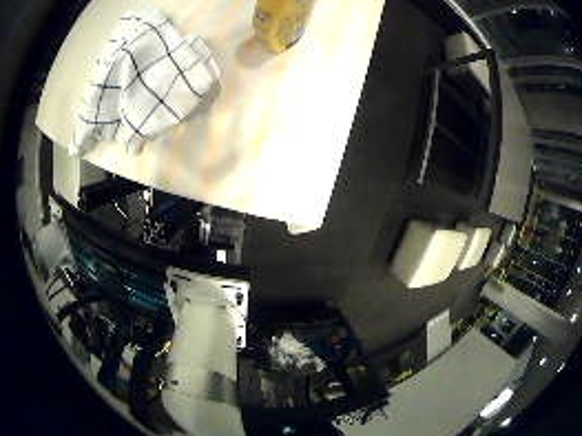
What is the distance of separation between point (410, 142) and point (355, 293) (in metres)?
1.29

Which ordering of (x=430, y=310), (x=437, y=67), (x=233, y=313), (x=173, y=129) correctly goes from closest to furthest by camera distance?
(x=173, y=129), (x=233, y=313), (x=437, y=67), (x=430, y=310)

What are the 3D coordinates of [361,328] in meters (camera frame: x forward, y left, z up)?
(1.541, -0.699, -1.229)

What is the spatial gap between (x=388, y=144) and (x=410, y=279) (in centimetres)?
98.9

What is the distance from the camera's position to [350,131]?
0.87 m

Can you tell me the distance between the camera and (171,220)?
0.30 m

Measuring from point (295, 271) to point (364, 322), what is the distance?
1.07 meters

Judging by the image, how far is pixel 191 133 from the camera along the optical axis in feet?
0.72

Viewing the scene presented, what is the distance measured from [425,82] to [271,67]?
1468 millimetres

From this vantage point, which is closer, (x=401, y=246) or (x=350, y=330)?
(x=350, y=330)

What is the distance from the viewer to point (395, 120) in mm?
860

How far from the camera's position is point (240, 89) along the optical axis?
0.670ft

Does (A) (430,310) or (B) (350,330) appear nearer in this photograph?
(B) (350,330)

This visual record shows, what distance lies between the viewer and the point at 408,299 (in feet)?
5.03

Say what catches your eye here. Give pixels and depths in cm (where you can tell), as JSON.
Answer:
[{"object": "spray bottle", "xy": [286, 7]}, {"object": "cloth", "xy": [140, 80]}, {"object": "table", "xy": [275, 131], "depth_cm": 23.5}]

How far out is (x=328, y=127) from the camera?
0.24 meters

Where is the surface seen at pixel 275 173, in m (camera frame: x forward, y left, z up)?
(0.258, 0.026, 0.069)

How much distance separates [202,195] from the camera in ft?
0.84
